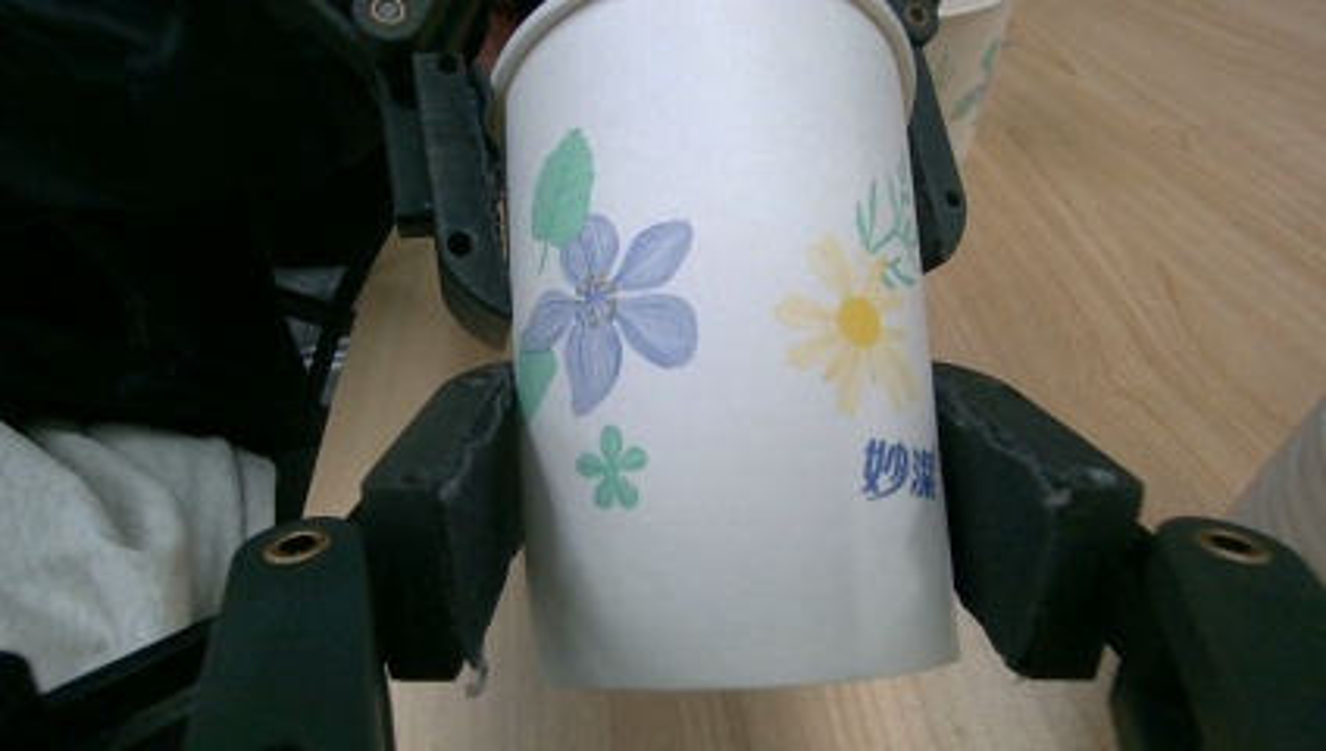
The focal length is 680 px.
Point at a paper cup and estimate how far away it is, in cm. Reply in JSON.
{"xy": [739, 530], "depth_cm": 6.9}
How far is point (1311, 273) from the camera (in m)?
0.248
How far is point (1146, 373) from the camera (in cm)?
23.4
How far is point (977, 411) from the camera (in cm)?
7.9
